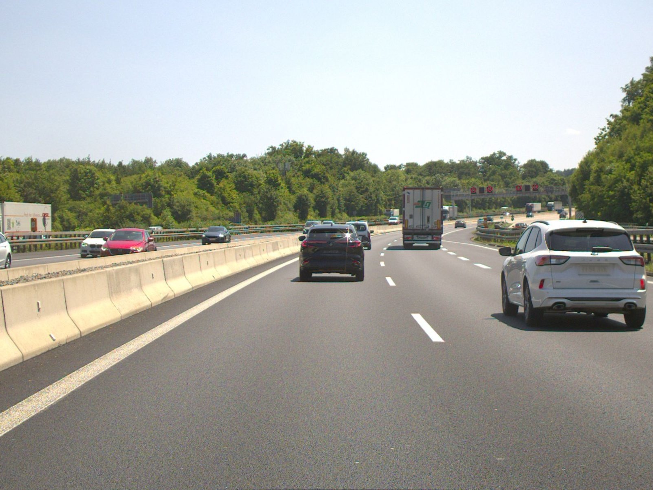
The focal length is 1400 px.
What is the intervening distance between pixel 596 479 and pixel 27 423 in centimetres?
447

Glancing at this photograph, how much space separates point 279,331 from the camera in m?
20.1

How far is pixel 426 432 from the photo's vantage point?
1047 centimetres

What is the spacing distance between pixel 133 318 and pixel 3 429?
1184 cm

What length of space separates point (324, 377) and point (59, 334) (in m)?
4.21

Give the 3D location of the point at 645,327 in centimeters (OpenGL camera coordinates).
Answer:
(490, -126, -2150)

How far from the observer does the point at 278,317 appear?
2314 cm

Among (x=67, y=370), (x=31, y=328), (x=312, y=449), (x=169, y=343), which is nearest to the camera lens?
(x=312, y=449)

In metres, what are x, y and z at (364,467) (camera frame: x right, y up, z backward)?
(0.24, -1.43, -9.10)

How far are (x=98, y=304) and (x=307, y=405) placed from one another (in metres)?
8.96

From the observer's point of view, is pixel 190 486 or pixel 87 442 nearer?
pixel 190 486

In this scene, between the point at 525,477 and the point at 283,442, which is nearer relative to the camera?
the point at 525,477

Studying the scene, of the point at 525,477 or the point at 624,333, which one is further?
the point at 624,333

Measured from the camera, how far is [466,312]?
24802mm

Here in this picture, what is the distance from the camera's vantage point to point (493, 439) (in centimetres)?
1001

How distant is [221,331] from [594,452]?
10.8 meters

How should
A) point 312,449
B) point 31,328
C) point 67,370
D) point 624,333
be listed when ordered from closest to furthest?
point 312,449, point 67,370, point 31,328, point 624,333

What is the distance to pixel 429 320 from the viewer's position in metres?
22.6

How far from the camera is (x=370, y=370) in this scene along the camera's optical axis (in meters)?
15.1

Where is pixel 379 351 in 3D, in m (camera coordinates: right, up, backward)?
(0.65, -1.29, -17.01)

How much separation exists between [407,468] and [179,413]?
3069 millimetres

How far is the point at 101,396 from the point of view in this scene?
12.6 metres

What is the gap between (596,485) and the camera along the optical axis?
331 inches
